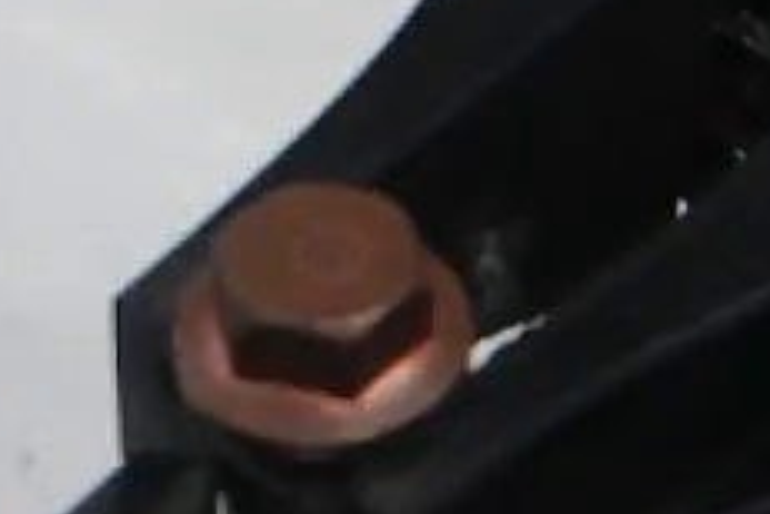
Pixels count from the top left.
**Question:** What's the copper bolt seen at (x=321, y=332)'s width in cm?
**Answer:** 2.0 cm

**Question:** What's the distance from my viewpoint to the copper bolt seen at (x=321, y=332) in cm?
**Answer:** 11.0 cm

